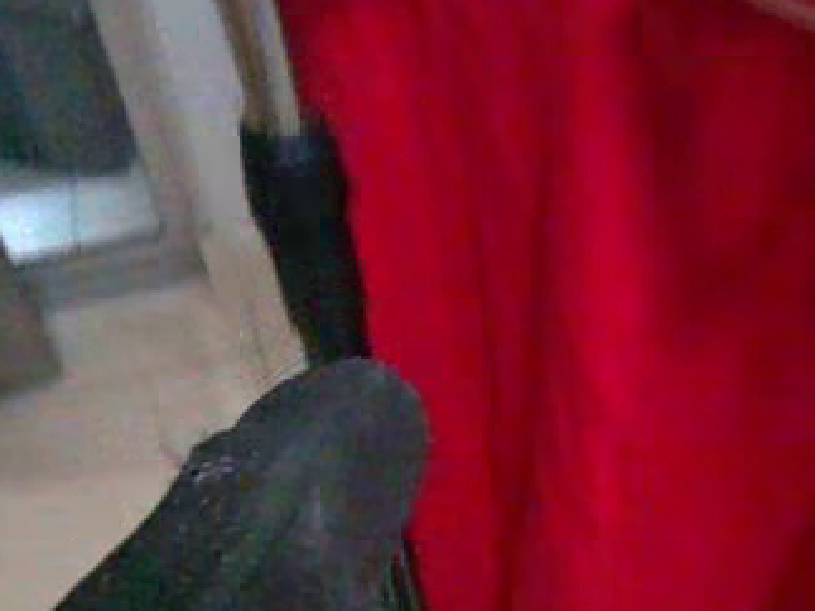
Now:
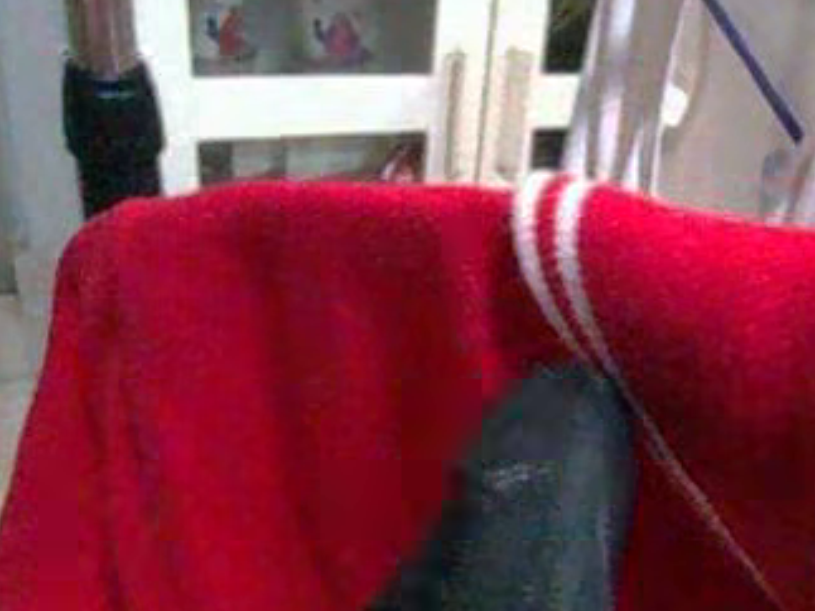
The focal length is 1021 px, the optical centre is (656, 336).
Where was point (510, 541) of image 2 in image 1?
on the gripper
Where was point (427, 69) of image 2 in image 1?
hidden
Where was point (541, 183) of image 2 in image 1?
moved
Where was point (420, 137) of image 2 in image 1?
hidden
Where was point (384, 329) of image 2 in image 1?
moved
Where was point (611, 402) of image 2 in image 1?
on the gripper
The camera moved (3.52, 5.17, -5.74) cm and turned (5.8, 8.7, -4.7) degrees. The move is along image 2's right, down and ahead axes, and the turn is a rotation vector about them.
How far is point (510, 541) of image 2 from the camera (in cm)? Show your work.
In image 1: it moves with the camera, so can't triangulate
Depth by eye: about 6.5 cm
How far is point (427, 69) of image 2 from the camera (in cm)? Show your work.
In image 1: hidden, so can't triangulate
Depth by eye: about 104.9 cm
